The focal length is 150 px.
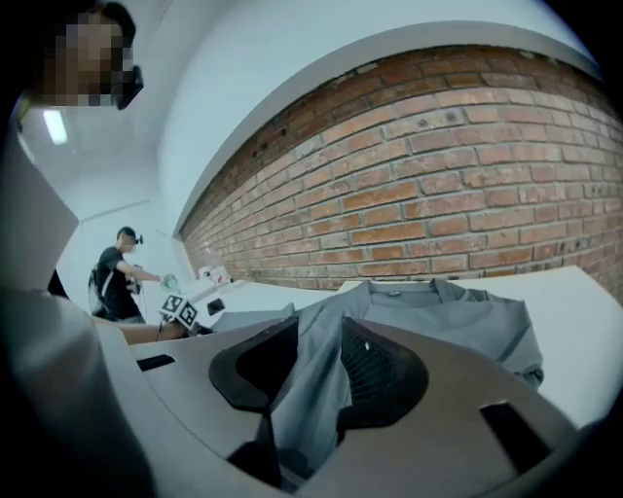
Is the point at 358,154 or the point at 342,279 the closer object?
the point at 358,154

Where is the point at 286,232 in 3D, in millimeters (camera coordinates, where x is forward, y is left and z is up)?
(631, 141, 69)

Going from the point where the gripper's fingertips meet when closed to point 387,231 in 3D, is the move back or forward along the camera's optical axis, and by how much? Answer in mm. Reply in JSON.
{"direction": "forward", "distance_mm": 317}

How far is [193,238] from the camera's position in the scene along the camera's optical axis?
1.438 meters

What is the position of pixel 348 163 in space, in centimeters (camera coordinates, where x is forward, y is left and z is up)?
(41.5, -9.0, 26.4)

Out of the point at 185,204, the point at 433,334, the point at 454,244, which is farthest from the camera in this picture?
the point at 185,204

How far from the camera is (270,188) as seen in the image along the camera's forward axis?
598mm

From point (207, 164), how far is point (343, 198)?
2.297 ft

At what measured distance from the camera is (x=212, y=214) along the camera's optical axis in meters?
0.963

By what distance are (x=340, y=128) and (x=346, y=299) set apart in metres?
0.519

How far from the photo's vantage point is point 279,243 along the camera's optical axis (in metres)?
0.672

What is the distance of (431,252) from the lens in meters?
0.373

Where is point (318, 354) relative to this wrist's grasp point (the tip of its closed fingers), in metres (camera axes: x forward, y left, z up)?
(0.124, -0.007, -0.138)

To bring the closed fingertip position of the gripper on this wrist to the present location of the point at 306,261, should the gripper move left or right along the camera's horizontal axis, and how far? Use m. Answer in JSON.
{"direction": "left", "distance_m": 0.048}

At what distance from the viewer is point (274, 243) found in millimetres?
691

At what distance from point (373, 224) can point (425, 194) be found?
17.6 cm

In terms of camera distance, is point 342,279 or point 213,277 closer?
point 342,279

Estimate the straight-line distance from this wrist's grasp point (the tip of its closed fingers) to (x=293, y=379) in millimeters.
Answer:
192

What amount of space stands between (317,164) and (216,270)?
2.483ft

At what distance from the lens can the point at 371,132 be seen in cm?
34.8

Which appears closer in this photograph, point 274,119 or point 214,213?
point 274,119

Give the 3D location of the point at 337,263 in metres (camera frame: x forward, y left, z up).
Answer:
(0.551, -0.070, -0.055)

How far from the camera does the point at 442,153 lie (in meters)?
0.276

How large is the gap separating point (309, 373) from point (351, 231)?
1.343 ft

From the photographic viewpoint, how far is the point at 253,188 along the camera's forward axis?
652 millimetres

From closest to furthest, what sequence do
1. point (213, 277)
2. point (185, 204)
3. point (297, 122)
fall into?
point (297, 122)
point (213, 277)
point (185, 204)

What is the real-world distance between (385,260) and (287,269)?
0.454 metres
